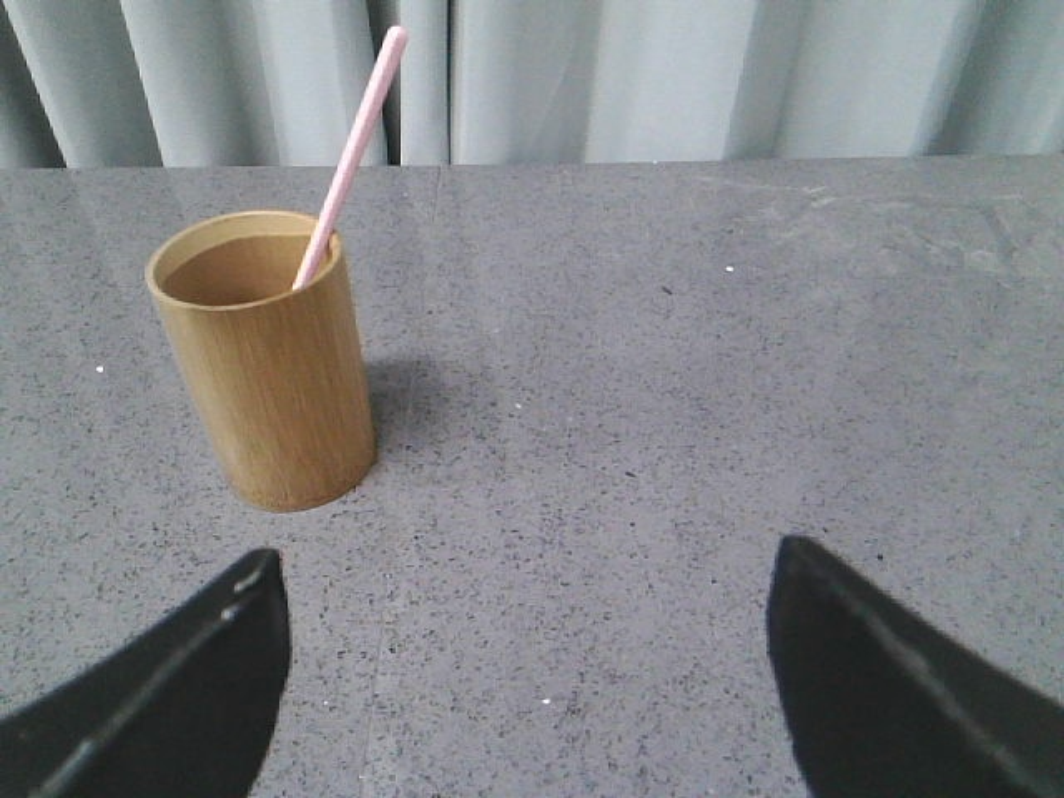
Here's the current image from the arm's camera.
| longest extent of the bamboo holder | 15 cm. |
| gripper opening for the bamboo holder | 8 cm. |
